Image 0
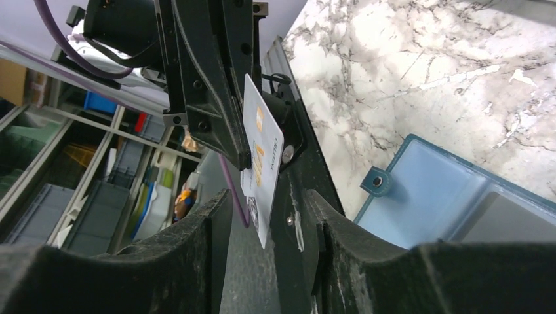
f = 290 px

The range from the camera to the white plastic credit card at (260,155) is 14 centimetres.
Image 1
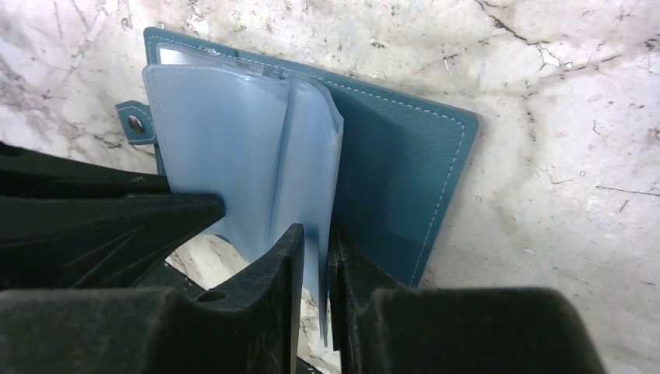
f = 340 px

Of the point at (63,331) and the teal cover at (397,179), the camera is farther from the teal cover at (397,179).
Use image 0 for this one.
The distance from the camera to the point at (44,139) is 212 centimetres.
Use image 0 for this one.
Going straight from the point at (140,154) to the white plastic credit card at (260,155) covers 253 centimetres.
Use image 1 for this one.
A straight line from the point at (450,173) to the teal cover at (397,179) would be 2 centimetres long.
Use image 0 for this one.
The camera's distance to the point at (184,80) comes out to 20 centimetres.
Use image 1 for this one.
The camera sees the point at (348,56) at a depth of 13 centimetres.
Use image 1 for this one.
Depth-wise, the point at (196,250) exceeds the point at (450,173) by 9 centimetres.
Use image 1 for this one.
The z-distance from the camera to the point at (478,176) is 12 centimetres.
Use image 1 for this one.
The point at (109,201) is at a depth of 13 centimetres.
